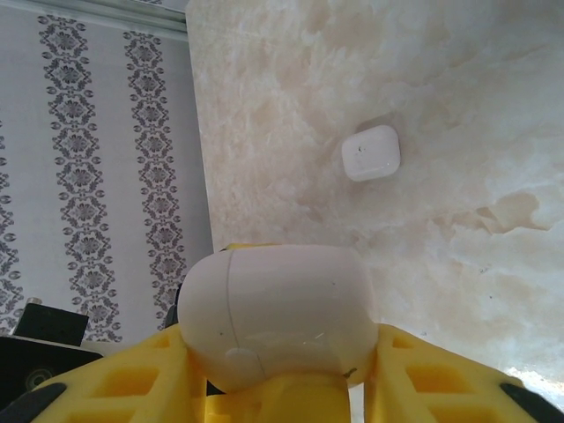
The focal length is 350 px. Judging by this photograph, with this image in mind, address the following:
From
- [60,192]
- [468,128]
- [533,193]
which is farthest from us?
[60,192]

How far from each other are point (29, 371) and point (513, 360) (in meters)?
0.29

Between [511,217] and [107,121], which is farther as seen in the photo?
[107,121]

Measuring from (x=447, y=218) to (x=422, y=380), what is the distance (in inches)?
9.14

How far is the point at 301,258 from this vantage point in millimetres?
81

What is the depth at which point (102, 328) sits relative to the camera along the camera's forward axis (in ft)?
1.99

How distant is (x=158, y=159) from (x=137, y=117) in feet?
0.28

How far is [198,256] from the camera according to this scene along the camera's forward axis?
0.71 metres

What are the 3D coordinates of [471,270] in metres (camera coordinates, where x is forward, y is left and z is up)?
(0.265, -0.145, -0.042)

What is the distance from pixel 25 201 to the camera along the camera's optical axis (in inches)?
21.87

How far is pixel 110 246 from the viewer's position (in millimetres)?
624

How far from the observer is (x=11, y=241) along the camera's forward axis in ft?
1.78

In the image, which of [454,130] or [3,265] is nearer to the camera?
[454,130]

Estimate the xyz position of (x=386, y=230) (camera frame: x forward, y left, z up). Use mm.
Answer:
(327, -98, -14)

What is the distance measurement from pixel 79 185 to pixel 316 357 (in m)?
0.64

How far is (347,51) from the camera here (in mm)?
342

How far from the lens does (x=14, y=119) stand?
0.55 m
